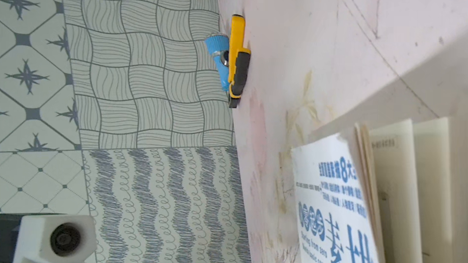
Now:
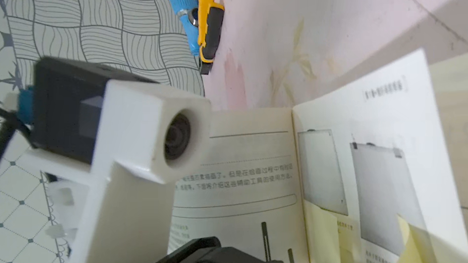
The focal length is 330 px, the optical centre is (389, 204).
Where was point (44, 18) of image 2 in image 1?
[100, 60]
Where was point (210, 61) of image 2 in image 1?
[238, 97]
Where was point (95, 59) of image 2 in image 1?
[139, 93]
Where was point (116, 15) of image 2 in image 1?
[160, 56]
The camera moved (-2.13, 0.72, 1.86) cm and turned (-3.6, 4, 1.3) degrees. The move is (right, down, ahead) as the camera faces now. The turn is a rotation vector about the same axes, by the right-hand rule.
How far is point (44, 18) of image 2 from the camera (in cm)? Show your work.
Same point in image 1: (100, 60)
Lens distortion: small, but non-square pixels can throw off triangulation
Depth: about 53.4 cm
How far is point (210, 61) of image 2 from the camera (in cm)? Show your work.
Same point in image 1: (238, 97)
Lens distortion: small, but non-square pixels can throw off triangulation
Depth: about 49.3 cm
